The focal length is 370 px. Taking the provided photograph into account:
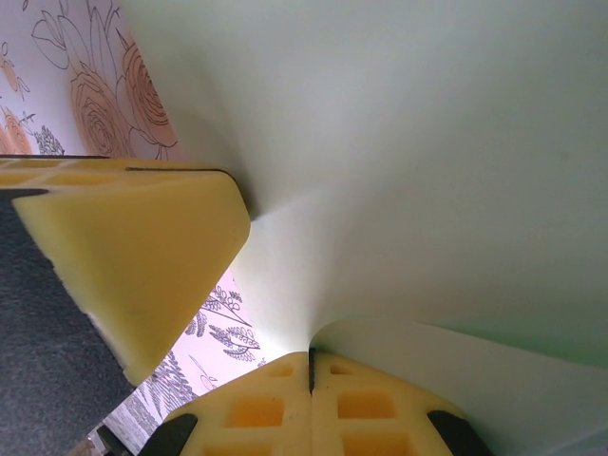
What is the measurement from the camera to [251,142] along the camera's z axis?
0.254ft

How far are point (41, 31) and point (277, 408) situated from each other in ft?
0.456

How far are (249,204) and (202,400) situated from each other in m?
0.042

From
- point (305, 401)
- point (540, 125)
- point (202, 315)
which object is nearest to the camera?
point (540, 125)

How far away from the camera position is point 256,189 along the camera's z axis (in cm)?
8.2

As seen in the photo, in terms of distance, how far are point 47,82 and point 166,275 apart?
0.389ft

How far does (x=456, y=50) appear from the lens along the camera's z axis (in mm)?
46

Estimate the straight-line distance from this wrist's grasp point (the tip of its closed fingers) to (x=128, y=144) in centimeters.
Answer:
8.5

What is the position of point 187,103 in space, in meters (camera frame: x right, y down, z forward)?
(-0.028, -0.029, 0.086)

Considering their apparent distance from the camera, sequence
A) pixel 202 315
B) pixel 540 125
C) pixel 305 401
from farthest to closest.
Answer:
1. pixel 202 315
2. pixel 305 401
3. pixel 540 125

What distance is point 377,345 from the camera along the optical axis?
0.077 meters

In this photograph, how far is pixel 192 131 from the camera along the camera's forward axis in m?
0.089

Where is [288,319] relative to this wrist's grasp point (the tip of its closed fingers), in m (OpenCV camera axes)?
(-0.006, -0.012, 0.002)

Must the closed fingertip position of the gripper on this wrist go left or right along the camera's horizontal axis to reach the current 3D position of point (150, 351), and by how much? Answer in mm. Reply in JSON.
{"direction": "left", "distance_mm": 27}

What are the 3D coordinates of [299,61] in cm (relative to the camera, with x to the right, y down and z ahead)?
(-0.1, -2.8, 6.2)

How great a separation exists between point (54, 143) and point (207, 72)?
0.119 metres

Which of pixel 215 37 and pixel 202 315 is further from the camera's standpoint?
pixel 202 315

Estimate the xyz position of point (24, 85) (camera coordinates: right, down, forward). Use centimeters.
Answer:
(-11.8, -5.9, 15.3)

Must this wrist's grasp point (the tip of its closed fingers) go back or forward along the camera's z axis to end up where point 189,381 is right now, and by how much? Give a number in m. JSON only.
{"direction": "forward", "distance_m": 0.075}

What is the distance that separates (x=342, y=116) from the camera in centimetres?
6.1

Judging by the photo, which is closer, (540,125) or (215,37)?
(540,125)

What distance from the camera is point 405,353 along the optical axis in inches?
2.86

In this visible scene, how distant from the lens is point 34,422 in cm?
5.7

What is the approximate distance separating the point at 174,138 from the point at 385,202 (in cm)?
6.1

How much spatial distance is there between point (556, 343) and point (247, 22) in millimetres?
72

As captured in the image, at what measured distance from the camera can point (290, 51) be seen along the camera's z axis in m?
0.062

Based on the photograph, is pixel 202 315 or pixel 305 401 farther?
pixel 202 315
